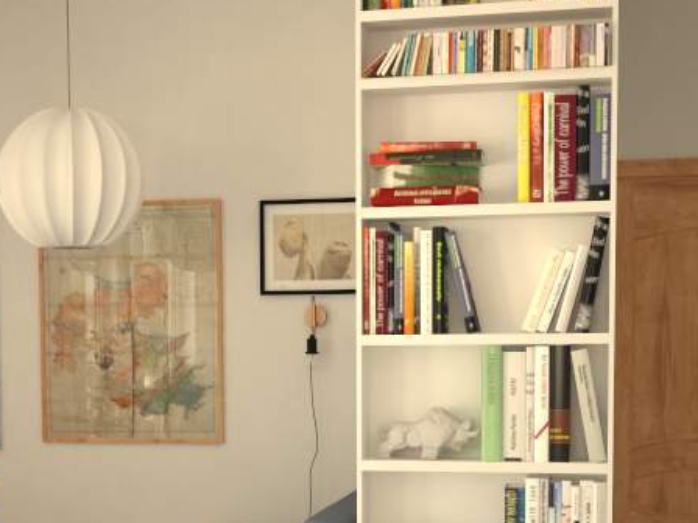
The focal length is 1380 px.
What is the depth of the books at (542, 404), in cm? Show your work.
Edges: (543, 345), (541, 463)
Actual span ≈ 33.6 cm
Span in pixels = sqrt((543 - 541)^2 + (463 - 345)^2) = 118 px
Depth = focal length * actual span / span in pixels = 1380 * 33.6 / 118 = 392.9 cm
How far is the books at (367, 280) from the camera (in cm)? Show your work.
Edges: (367, 226), (367, 335)
Actual span ≈ 31.6 cm
Span in pixels = 335 - 226 = 109 px
Depth = focal length * actual span / span in pixels = 1380 * 31.6 / 109 = 400.1 cm
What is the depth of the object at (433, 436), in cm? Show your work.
Edges: (376, 456), (469, 421)
Actual span ≈ 28.6 cm
Span in pixels = sqrt((469 - 376)^2 + (456 - 421)^2) = 99 px
Depth = focal length * actual span / span in pixels = 1380 * 28.6 / 99 = 398.7 cm
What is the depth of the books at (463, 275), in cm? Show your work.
Edges: (450, 229), (474, 333)
Actual span ≈ 30.4 cm
Span in pixels = sqrt((474 - 450)^2 + (333 - 229)^2) = 107 px
Depth = focal length * actual span / span in pixels = 1380 * 30.4 / 107 = 392.1 cm
